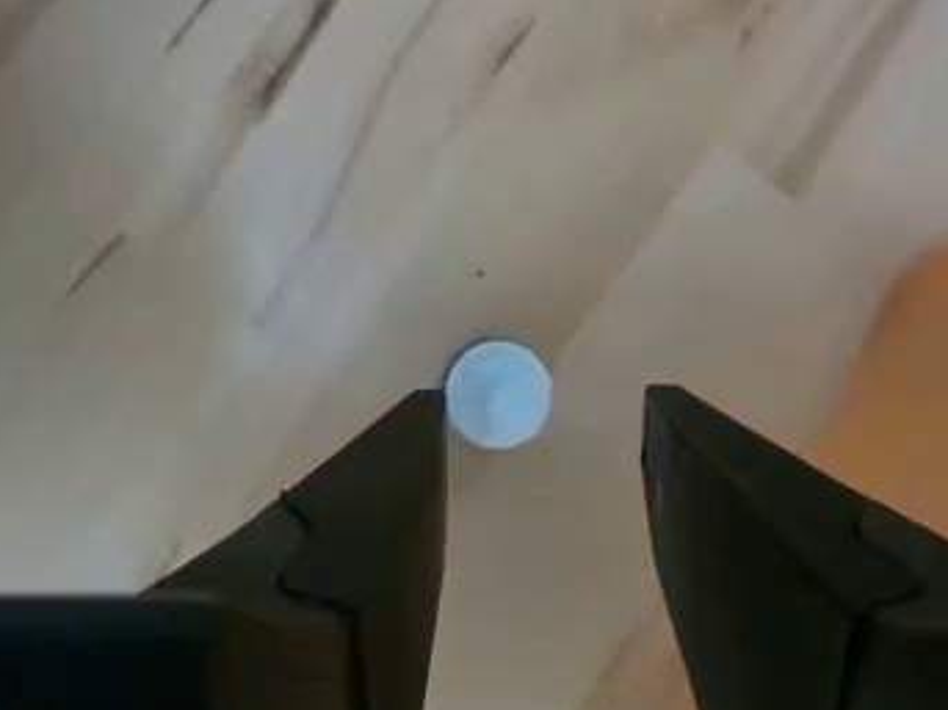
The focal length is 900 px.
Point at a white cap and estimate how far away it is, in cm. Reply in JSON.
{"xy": [498, 377], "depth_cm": 17.3}
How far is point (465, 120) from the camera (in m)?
0.182
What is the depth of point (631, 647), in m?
0.178
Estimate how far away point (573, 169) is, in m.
0.183
